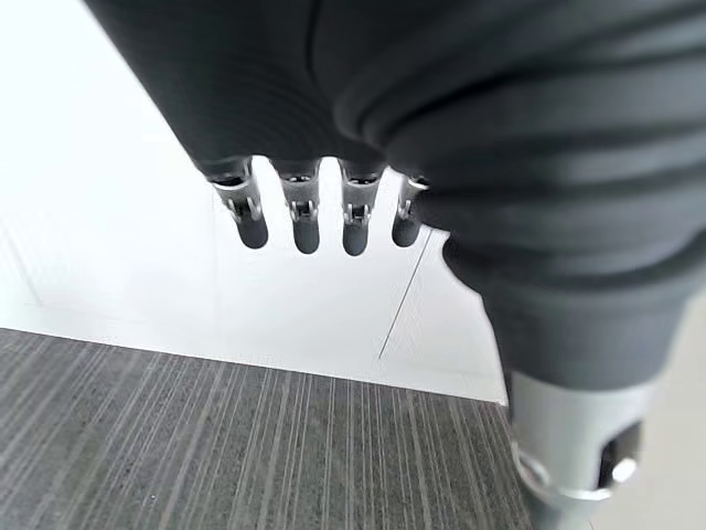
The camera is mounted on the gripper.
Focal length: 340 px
i need the depth for the point at (x=630, y=468)
Roughly is fine. Tell me briefly. Answer: Around 0.06 m.
How far away from the viewer does the point at (x=552, y=455) sit? Roughly is fine. Tell me briefly. Answer: 0.07 m.
What's the distance to the point at (x=407, y=128) from the camera position? Roughly is fine. Answer in a sentence. Answer: The point at (x=407, y=128) sits about 0.06 m away.
